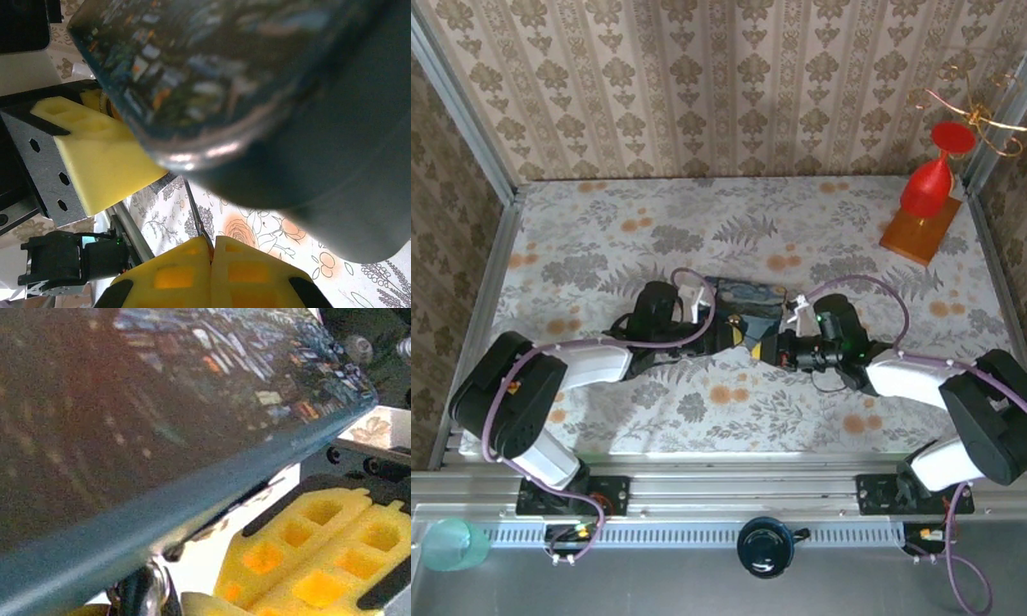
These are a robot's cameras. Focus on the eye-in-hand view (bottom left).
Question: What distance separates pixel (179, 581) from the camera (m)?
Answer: About 0.259 m.

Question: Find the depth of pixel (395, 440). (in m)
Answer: About 0.183 m.

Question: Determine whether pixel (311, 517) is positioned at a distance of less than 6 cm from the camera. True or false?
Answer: False.

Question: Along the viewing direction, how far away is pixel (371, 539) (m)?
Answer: About 0.141 m.

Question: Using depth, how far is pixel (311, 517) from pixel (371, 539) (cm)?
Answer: About 1.9 cm.

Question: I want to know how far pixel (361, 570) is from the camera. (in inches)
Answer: About 5.1 in.

